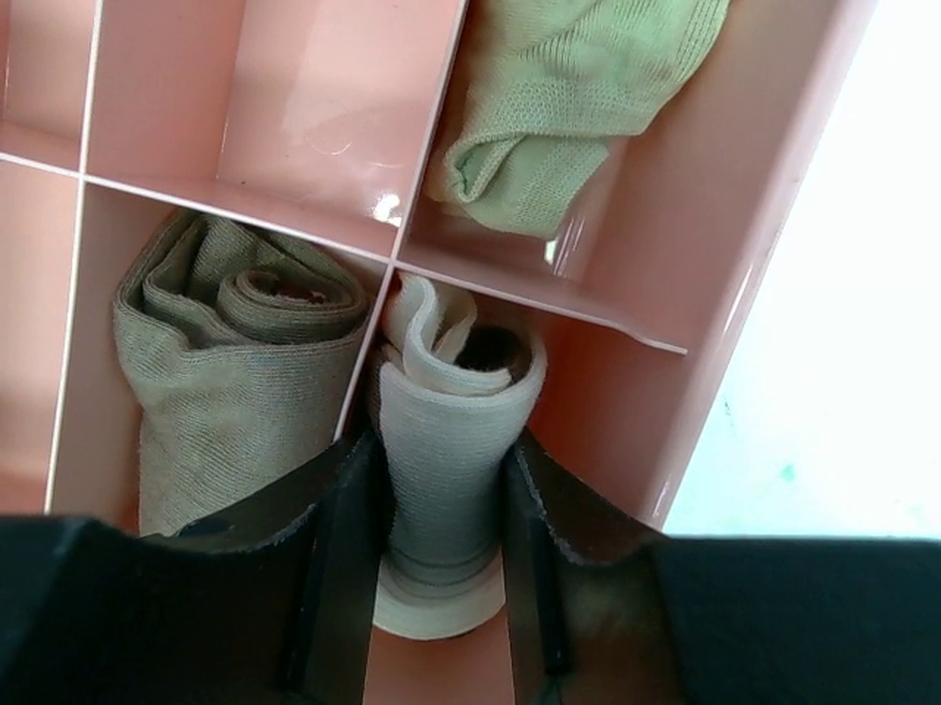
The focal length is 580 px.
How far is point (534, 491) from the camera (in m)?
0.092
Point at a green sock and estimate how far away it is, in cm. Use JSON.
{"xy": [566, 103], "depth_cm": 13.7}
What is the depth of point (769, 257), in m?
0.102
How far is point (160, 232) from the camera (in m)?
0.137
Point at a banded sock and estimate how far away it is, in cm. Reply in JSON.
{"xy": [449, 441], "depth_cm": 11.6}
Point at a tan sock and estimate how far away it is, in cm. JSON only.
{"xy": [221, 382], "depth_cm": 12.6}
